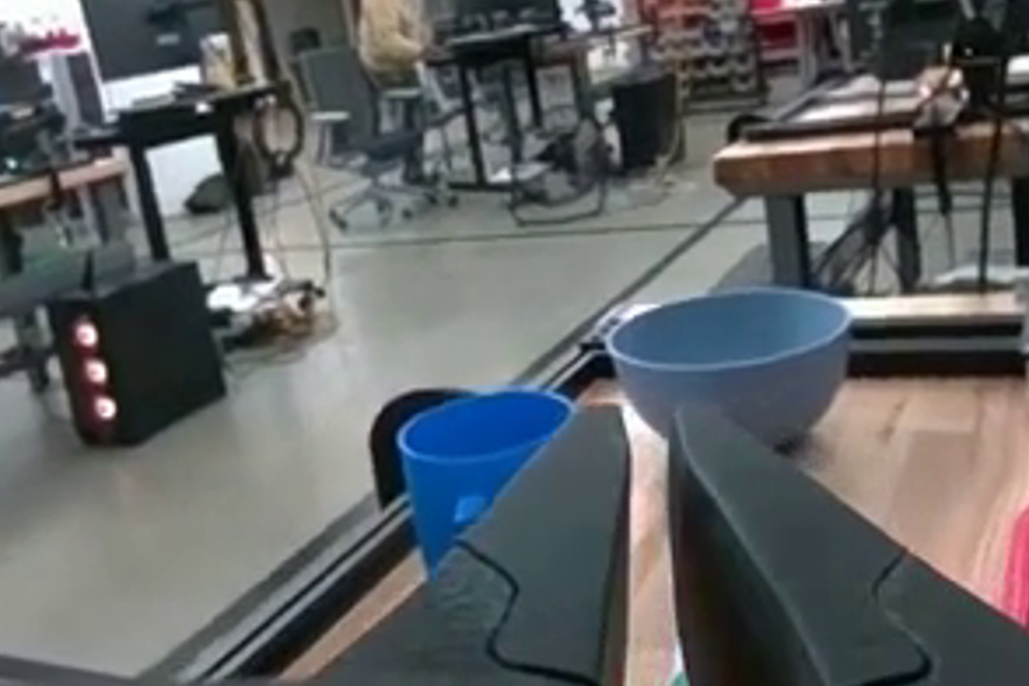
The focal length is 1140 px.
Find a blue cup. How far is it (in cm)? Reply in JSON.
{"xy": [453, 481], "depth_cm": 51.8}
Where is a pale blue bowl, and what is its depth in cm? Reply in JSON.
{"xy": [764, 369], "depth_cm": 65.0}
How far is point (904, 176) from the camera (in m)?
1.66
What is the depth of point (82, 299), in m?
3.53
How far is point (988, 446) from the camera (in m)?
0.65
